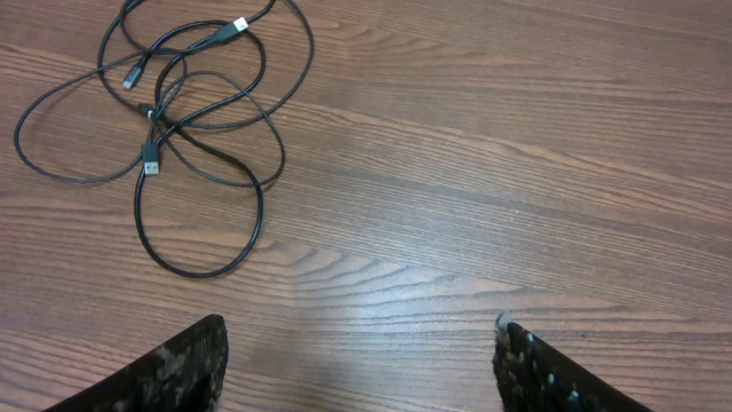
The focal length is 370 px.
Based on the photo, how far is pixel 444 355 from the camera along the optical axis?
348mm

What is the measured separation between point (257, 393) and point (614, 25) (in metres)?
0.616

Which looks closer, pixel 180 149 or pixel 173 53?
pixel 180 149

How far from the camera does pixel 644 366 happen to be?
1.178 feet

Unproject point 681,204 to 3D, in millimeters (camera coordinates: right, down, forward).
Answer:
(357, -3, 418)

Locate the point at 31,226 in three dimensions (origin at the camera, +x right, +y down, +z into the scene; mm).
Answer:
(-323, 19, 354)

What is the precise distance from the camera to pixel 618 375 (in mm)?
355

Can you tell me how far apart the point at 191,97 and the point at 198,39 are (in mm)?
80

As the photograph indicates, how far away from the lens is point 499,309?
0.365 meters

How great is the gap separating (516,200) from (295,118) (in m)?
0.258

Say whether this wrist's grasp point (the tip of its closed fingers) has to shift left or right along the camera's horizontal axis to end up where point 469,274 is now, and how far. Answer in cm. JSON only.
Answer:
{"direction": "right", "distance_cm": 10.4}

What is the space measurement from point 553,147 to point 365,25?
26.9cm

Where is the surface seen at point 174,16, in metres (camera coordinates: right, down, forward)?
(-0.232, -0.229, 0.443)

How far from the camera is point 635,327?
14.57 inches

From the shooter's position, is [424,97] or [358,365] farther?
[424,97]

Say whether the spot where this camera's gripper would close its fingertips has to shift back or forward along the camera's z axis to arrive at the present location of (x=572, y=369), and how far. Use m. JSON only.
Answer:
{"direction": "back", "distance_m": 0.027}

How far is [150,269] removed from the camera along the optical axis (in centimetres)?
35.1

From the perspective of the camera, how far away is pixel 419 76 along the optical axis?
44.4 cm

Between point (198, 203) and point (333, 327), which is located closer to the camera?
point (333, 327)

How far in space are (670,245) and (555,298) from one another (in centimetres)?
15.2

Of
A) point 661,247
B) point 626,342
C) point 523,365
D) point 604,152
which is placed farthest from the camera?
point 604,152

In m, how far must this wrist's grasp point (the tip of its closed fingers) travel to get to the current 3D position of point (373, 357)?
0.269

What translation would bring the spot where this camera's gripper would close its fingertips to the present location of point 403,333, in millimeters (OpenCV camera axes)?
(35, 86, 256)

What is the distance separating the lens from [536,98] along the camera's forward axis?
0.447 metres

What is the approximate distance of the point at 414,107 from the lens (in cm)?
43.0

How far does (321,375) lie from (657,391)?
1.050 ft

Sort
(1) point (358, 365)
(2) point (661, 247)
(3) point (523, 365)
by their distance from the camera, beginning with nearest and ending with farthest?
1. (3) point (523, 365)
2. (1) point (358, 365)
3. (2) point (661, 247)
